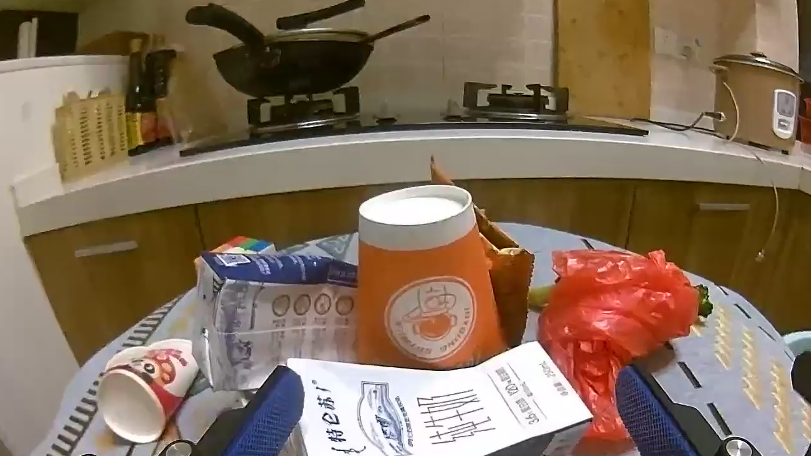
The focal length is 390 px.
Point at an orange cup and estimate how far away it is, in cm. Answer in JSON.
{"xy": [427, 302], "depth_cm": 16.8}
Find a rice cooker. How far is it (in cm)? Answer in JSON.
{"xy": [758, 90], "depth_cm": 69.0}
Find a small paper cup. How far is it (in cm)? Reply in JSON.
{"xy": [144, 385], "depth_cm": 16.4}
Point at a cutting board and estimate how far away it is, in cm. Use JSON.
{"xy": [603, 16], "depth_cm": 90.2}
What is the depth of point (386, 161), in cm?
42.7
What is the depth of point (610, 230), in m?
0.539
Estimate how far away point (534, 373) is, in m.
0.179
